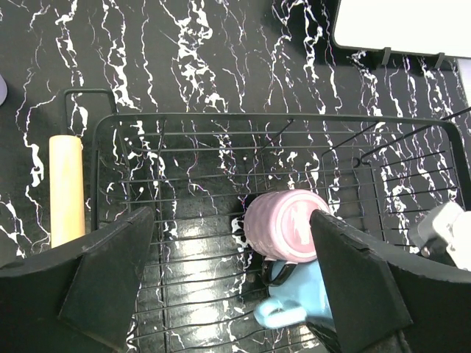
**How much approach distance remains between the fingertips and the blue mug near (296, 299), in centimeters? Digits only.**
2

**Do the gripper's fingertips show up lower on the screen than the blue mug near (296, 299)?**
no

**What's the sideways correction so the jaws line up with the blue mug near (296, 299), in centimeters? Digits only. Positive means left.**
-7

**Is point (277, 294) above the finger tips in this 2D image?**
no

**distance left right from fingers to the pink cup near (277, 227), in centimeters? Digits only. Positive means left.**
-5

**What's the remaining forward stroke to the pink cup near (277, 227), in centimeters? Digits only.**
8

